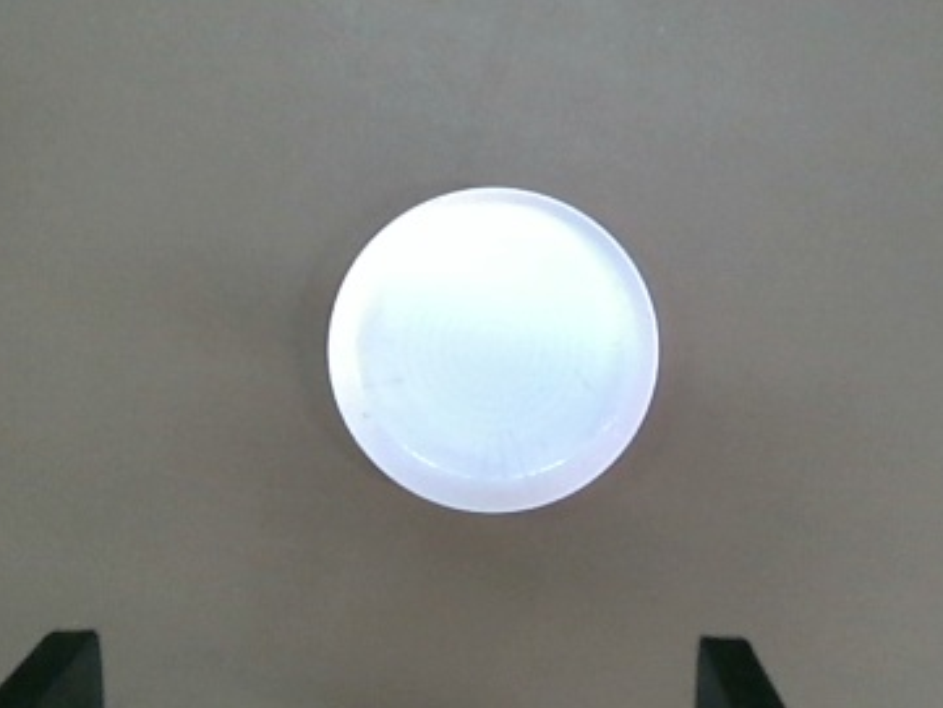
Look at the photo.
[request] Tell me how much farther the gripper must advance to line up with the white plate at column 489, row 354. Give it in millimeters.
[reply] 413 mm.
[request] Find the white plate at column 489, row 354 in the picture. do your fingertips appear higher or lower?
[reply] Lower.
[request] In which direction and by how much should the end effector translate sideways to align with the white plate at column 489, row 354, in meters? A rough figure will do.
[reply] 0.02 m to the right.
